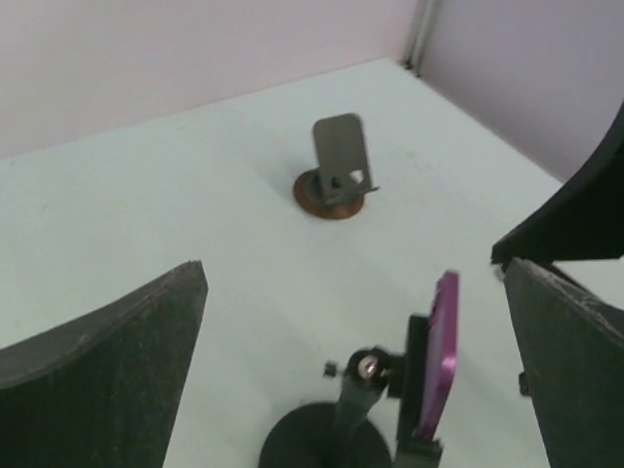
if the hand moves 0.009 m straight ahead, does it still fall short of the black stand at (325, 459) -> yep
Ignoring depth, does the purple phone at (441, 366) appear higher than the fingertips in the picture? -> nope
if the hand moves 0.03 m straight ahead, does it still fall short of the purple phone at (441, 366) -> nope
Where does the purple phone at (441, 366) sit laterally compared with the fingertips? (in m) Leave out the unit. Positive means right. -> +0.04
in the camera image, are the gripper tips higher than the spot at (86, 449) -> yep
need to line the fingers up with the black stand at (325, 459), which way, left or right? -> left
